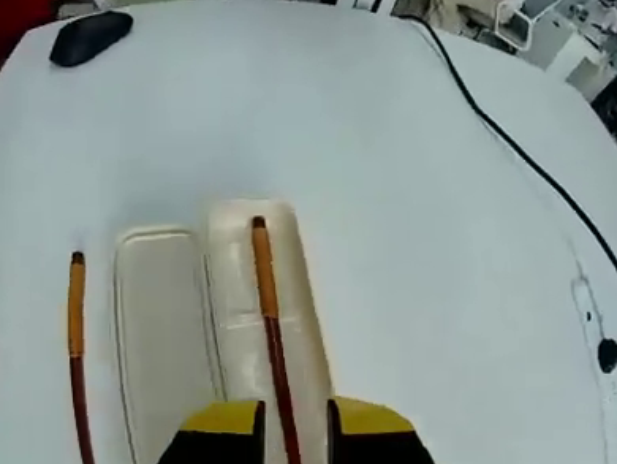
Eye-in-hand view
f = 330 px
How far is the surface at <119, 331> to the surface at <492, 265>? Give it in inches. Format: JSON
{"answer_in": 10.6}
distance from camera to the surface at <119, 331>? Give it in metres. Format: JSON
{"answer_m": 0.156}
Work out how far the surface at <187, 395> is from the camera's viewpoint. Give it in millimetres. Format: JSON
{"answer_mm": 150}
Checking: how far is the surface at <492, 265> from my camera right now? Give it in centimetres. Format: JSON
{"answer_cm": 24.3}
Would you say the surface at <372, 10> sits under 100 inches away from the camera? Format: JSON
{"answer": true}
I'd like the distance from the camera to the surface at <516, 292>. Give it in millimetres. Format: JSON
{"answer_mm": 237}
